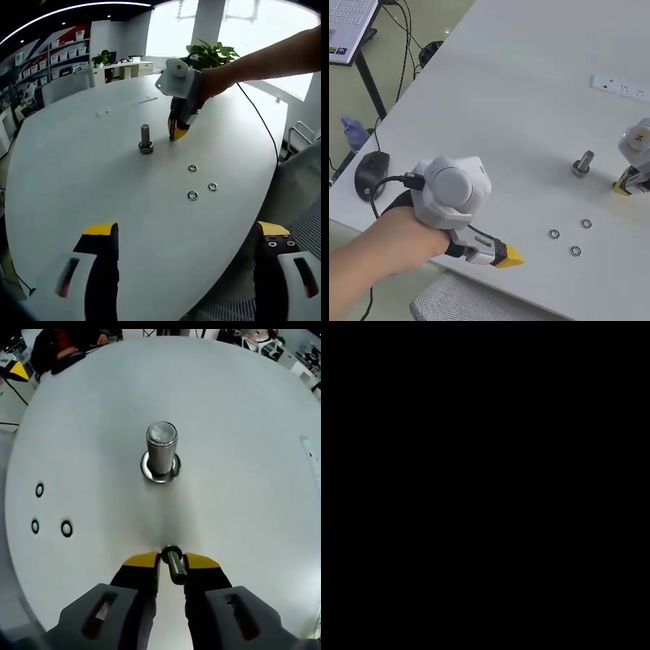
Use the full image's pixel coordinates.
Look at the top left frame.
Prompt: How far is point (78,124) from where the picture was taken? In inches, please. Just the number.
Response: 17.7

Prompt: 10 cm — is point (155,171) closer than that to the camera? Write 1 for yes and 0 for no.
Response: 0

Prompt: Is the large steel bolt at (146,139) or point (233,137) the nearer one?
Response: large steel bolt at (146,139)

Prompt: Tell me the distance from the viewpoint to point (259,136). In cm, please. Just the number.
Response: 42.2

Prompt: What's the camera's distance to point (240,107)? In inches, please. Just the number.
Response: 24.9

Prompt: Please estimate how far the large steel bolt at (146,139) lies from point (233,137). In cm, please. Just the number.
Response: 27.1

